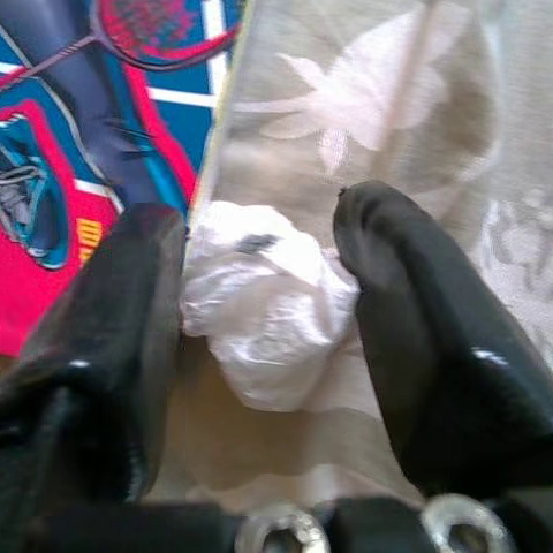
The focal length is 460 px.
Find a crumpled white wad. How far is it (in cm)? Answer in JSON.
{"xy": [266, 301], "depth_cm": 9.7}
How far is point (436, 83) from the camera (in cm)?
12.0
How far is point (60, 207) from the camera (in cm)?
11.8
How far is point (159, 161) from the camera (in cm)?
11.4
